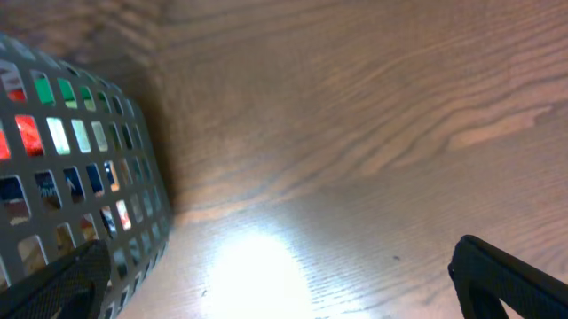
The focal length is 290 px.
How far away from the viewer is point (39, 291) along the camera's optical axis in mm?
64

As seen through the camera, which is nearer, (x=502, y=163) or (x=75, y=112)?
(x=75, y=112)

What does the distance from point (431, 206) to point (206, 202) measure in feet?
0.91

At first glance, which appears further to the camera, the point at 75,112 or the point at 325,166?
the point at 325,166

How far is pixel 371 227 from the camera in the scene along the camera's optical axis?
1.160ft

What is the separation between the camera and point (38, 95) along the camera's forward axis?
0.19 meters

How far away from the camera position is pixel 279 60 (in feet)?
1.13

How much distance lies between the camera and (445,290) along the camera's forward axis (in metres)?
0.35

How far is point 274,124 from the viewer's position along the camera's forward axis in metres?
0.35

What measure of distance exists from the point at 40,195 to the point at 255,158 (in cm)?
22.0

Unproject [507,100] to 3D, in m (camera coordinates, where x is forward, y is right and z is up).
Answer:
(0.326, 0.259, 0.066)

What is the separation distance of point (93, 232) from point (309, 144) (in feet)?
0.77

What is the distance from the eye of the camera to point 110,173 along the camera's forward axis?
0.25 meters

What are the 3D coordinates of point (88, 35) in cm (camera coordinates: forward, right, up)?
(36.1, -24.4, 15.5)

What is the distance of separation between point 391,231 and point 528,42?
263mm

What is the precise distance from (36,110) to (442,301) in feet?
1.47

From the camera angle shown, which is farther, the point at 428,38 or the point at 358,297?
the point at 358,297

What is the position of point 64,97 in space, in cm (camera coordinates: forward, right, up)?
(21.6, -16.4, 4.6)

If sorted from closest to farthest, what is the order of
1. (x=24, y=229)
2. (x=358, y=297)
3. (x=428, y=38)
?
(x=24, y=229), (x=428, y=38), (x=358, y=297)

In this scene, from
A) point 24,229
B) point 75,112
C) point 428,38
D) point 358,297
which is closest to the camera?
point 24,229

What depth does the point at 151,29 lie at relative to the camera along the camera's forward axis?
353 millimetres

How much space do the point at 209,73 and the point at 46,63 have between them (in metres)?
0.17

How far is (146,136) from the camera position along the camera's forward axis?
0.35 metres
